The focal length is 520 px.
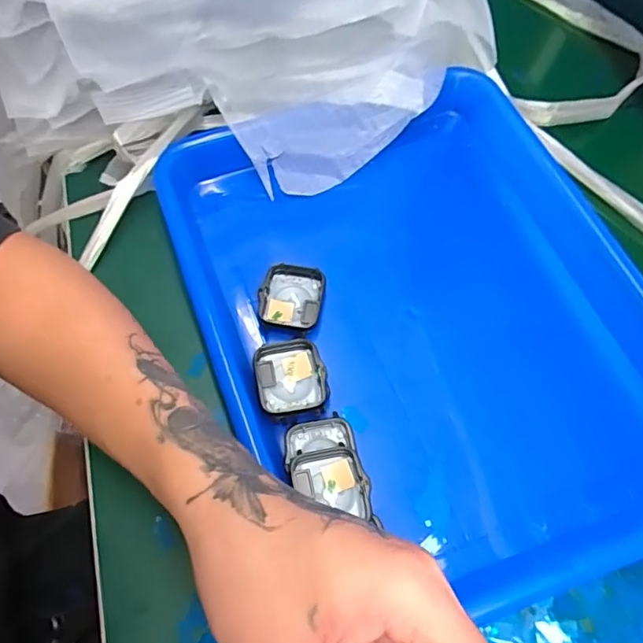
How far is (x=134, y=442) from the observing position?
8.11 inches

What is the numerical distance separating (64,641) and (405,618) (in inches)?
13.13

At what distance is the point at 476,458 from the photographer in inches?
11.80

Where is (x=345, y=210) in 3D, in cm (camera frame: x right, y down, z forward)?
(1.8, -8.7, 43.2)

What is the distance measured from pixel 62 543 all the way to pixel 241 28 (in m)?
0.42

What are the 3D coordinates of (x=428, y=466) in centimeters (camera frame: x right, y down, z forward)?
(6.0, 8.3, 29.0)

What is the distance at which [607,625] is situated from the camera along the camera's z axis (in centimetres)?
25.1

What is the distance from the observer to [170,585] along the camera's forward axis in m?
0.25

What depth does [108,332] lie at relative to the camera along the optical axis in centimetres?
24.1

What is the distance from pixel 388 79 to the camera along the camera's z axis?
1.196ft

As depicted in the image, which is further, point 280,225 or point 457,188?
point 280,225

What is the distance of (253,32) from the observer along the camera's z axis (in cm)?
34.0

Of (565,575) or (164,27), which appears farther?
(164,27)

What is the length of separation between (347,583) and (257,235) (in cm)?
34.9

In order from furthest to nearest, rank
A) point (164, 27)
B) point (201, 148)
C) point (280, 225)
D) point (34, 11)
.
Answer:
1. point (280, 225)
2. point (201, 148)
3. point (164, 27)
4. point (34, 11)

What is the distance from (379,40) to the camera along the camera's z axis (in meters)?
0.36

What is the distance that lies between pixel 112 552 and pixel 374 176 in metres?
0.33

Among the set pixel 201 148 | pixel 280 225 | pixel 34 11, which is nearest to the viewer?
pixel 34 11

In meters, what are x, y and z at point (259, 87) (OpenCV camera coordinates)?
(-0.044, -0.157, 0.372)

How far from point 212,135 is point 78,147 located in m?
0.10

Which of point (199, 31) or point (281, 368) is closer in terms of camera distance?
point (281, 368)

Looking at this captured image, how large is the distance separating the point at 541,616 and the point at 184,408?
0.673ft

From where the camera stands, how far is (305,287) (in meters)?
0.33
